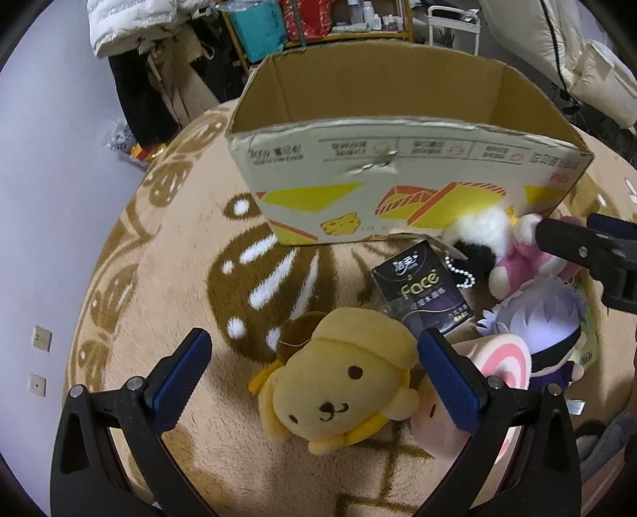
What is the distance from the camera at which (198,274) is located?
0.206m

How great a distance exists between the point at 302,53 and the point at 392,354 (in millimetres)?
237

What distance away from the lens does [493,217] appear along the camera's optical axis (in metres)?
0.133

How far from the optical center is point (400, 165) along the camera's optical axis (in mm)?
113

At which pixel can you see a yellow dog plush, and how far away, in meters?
(338, 394), 0.098 meters

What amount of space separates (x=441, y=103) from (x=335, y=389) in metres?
0.272

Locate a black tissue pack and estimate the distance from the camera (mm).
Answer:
[426, 294], 144 mm

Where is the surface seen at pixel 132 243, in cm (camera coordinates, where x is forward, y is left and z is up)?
(26.6, 24.8, 2.1)

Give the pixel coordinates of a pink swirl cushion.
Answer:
(506, 362)

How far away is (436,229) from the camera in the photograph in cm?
17.0

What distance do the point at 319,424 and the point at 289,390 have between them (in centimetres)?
2.4

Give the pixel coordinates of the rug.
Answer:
(190, 286)

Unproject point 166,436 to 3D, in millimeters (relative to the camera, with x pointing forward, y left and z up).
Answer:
(137, 125, -149)

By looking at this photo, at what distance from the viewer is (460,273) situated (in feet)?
0.468

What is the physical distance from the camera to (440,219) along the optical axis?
0.517ft

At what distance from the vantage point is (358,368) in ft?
0.325

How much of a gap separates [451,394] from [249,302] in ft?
0.510

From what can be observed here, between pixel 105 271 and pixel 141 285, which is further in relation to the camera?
pixel 105 271

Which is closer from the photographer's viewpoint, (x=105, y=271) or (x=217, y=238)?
(x=217, y=238)

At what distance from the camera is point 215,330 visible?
0.590 ft

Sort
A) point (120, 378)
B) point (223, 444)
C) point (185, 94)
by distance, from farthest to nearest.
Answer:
point (185, 94) > point (120, 378) > point (223, 444)
